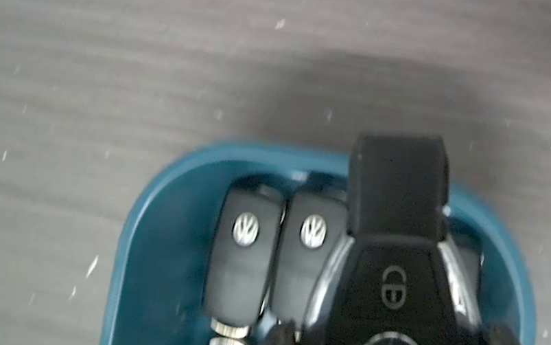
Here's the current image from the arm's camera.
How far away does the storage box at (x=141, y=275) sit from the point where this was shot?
0.220 metres
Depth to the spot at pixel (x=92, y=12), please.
0.299 metres
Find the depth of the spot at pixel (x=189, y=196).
0.220 metres
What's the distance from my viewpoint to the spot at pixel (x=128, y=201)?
0.299 metres
